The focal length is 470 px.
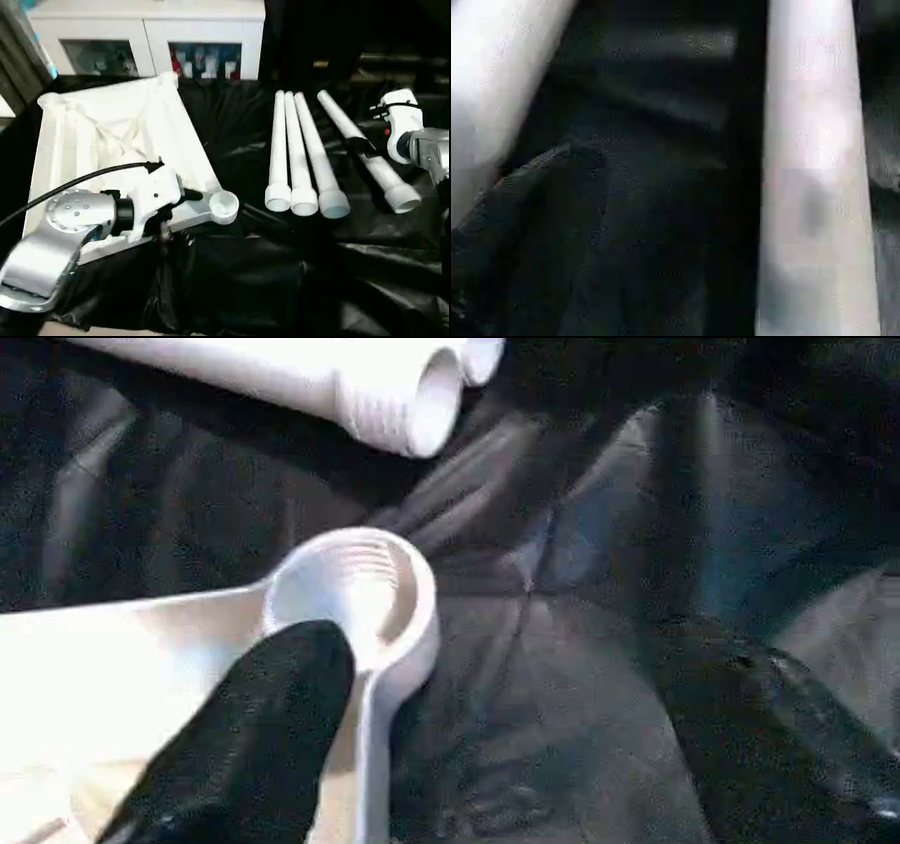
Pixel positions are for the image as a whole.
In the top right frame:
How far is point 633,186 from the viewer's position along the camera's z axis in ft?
0.480

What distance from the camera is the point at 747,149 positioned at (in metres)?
0.151

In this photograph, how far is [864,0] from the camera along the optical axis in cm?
16.9

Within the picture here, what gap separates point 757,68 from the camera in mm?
159

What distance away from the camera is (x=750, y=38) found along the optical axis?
0.163m

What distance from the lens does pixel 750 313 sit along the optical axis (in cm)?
13.5

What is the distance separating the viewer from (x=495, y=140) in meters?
0.129

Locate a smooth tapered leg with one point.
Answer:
(811, 144)
